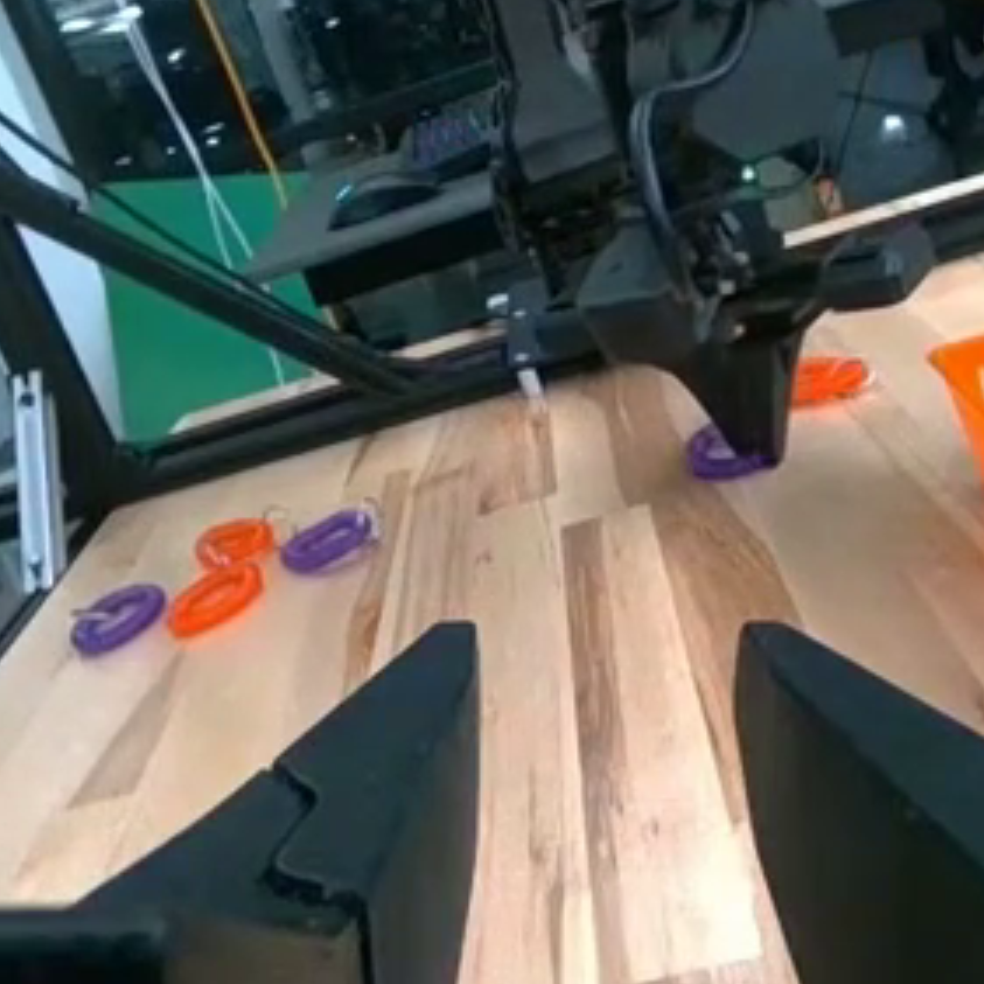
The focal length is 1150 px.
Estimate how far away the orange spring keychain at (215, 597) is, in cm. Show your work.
Physical size ≈ 5.4 cm
Edge pixels: (169, 629), (256, 571)
Size in the image = √((256 - 169)² + (629 - 571)²) = 105 px
Depth = focal length · physical size / size in the image = 1150 · 5.4 / 105 = 59.1 cm
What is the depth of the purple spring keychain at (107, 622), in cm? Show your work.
Physical size ≈ 4.9 cm
Edge pixels: (75, 639), (163, 595)
Size in the image = √((163 - 75)² + (639 - 595)²) = 98 px
Depth = focal length · physical size / size in the image = 1150 · 4.9 / 98 = 57.5 cm
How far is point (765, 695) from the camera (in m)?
0.096
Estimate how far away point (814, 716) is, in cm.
8.6
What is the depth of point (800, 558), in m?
0.454
